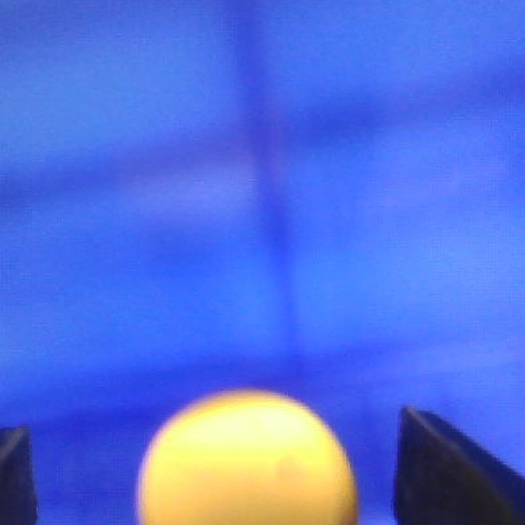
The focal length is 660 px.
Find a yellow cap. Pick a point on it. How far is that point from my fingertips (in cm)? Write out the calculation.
Where the fingertips would meet: pixel (213, 468), depth ≈ 11.7 cm
Yellow cap: pixel (248, 508), depth ≈ 10.9 cm
Forward = object depth - fingertip depth = 10.9 - 11.7 = -0.8 cm
Right of the fingertips ≈ 0.6 cm
Down from the fingertips ≈ 0.4 cm
Total distance = sqrt(forward^2 + right^2 + down^2) = sqrt((-0.8)^2 + 0.6^2 + 0.4^2) = 1.1 cm
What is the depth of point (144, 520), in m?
0.113
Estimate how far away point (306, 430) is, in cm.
11.6
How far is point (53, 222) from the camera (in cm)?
8.7
